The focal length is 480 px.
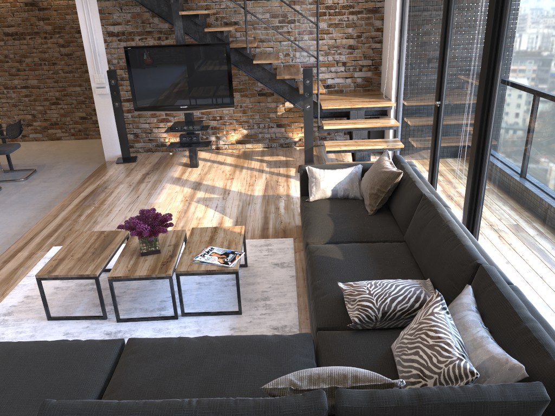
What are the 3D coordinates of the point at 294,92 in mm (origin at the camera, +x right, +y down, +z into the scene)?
(211, -1569, 6127)

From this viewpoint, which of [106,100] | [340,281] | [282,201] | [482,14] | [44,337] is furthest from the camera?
[106,100]

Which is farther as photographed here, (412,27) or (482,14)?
(412,27)

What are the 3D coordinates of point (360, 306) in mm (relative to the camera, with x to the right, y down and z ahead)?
(416, 457, 2401)

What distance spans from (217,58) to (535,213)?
12.8 feet

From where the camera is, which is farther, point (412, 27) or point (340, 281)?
point (412, 27)

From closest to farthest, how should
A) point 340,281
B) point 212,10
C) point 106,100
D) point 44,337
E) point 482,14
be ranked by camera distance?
point 340,281 < point 44,337 < point 482,14 < point 212,10 < point 106,100

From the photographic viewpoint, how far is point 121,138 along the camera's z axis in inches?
253

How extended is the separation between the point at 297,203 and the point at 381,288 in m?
2.54

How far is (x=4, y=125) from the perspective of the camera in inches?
337

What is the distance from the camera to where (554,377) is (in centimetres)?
163

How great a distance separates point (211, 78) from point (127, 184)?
1.59 metres

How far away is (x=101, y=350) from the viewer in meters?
2.36

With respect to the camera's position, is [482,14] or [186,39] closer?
[482,14]

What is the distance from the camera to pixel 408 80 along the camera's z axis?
212 inches

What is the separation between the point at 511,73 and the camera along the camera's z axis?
3.00 meters

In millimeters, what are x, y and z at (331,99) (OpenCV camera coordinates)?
(688, -1473, 6128)

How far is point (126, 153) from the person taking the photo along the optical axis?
6.53m

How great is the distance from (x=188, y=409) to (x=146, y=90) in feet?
15.6

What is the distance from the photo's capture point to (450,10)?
13.2 ft

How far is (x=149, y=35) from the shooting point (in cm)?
630

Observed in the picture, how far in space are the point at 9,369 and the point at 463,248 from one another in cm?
228

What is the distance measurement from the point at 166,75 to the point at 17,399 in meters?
4.28
